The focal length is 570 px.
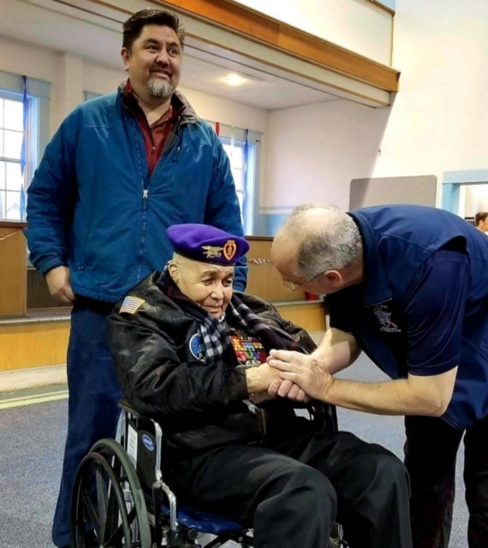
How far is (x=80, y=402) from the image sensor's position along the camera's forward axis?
1.65m

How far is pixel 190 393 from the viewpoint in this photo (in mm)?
1228

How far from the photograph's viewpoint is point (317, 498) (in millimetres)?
1108

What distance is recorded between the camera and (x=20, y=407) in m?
3.24

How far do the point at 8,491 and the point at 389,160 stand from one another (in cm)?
537

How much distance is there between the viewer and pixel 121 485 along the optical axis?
51.9 inches

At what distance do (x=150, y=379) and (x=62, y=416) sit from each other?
212cm

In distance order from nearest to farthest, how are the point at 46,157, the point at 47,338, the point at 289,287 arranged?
the point at 289,287 < the point at 46,157 < the point at 47,338

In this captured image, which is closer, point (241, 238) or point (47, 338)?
point (241, 238)

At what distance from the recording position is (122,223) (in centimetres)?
159

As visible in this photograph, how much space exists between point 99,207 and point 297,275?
26.7 inches

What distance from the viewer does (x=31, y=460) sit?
249 centimetres

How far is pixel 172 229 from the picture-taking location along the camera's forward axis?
1419 mm

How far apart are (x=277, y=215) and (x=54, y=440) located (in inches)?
222

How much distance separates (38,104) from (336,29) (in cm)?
306

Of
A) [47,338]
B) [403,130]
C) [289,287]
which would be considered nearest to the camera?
[289,287]

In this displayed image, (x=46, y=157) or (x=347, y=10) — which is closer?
(x=46, y=157)

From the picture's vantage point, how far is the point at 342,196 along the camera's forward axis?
23.2ft

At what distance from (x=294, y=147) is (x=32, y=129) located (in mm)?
3389

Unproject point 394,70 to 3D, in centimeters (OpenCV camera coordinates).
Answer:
(161, -217, 609)

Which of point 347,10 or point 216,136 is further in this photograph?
point 347,10

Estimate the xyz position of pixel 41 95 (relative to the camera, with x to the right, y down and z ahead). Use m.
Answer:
(-2.06, -1.82, 5.81)

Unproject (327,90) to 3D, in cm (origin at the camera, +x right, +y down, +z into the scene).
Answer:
(83, -183, 568)
